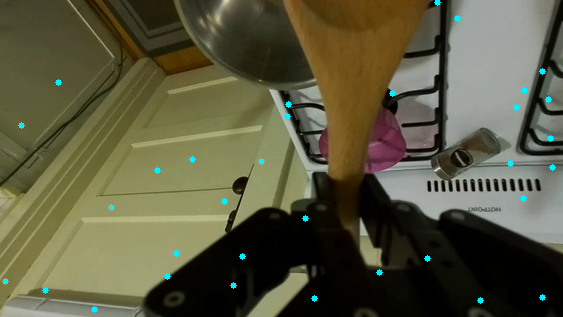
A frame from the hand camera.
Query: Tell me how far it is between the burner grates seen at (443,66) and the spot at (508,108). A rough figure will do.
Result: It comes to 0.12 metres.
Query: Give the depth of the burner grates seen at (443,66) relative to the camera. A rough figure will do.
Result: Looks like 0.41 metres.
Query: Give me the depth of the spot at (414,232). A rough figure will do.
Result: Maybe 0.10 metres.
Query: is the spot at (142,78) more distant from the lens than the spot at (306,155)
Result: yes
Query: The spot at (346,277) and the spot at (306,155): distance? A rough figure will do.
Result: roughly 0.51 metres
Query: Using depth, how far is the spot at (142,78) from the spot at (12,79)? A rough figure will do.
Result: Straight line: 0.54 metres.
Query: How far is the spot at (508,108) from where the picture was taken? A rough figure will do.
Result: About 0.44 metres.
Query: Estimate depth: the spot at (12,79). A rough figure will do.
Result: About 1.23 metres from the camera.
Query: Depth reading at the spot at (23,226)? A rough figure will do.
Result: 1.11 metres.
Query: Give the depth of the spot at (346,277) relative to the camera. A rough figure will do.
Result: It's roughly 0.08 metres from the lens.
